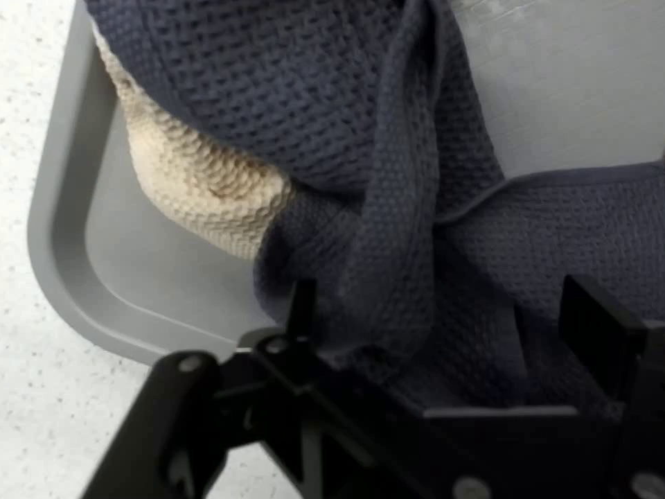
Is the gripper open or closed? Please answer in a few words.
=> The gripper is open.
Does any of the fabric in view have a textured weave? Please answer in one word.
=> Yes
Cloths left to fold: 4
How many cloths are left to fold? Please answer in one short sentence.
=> There are 4 cloths left to fold.
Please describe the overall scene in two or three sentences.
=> A grey tray with a rounded corner rests on a pale, speckled surface. Dark blue-grey textured fabric lies crumpled in the tray, partly covering a cream-coloured piece of similar texture. The black jaws of a gripper are visible along the lower edge of the view.
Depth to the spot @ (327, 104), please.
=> about 14.5 cm
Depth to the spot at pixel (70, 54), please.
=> about 21.8 cm
